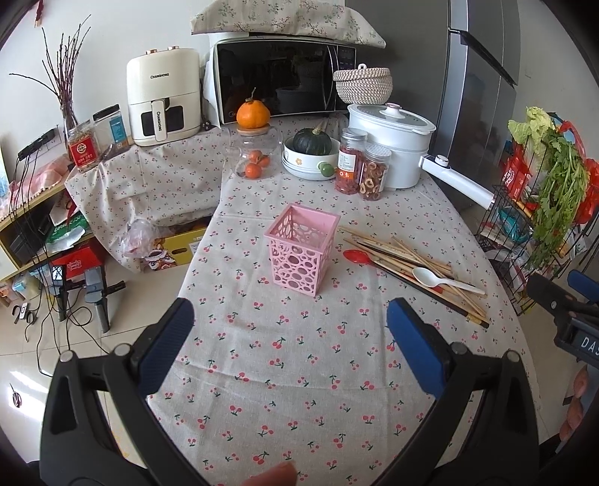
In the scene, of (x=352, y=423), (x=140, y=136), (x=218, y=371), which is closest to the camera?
(x=352, y=423)

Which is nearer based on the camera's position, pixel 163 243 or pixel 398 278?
pixel 398 278

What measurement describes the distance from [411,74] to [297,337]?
0.860 metres

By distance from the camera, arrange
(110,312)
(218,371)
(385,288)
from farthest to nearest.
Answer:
1. (110,312)
2. (385,288)
3. (218,371)

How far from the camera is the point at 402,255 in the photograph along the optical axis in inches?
14.91

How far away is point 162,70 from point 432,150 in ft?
2.873

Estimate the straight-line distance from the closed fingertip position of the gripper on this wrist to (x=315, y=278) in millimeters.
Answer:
170

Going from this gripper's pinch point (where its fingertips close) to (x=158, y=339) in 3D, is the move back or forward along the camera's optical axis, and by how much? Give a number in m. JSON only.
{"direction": "back", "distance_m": 0.058}

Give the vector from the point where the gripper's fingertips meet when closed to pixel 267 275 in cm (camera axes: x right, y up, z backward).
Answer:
(-3.4, -2.8, -22.5)

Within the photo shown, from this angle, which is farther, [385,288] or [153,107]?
[153,107]

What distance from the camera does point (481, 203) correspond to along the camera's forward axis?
0.376m

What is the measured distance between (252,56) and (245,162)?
1.006 ft

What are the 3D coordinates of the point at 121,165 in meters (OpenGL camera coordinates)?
(-0.494, 0.205, -0.521)

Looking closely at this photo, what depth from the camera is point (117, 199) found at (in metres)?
0.560

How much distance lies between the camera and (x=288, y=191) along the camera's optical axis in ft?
1.728

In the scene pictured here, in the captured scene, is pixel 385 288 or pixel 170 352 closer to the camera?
pixel 170 352

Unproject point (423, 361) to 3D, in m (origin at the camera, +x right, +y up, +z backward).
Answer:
(0.052, -0.049, -0.069)

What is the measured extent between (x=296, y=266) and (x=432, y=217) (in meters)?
0.373

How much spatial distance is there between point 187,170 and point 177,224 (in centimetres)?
17.9

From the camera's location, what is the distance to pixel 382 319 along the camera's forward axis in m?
0.291

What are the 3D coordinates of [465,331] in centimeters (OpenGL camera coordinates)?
(27.0, -14.7, -25.4)

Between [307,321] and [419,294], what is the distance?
18.5 cm

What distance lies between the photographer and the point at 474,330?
0.824ft

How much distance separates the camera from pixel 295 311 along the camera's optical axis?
0.308m

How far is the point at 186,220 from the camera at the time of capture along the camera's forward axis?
2.290 feet

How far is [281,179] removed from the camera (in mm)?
567

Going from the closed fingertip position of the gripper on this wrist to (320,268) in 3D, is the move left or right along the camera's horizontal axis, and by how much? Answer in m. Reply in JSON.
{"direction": "right", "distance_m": 0.039}
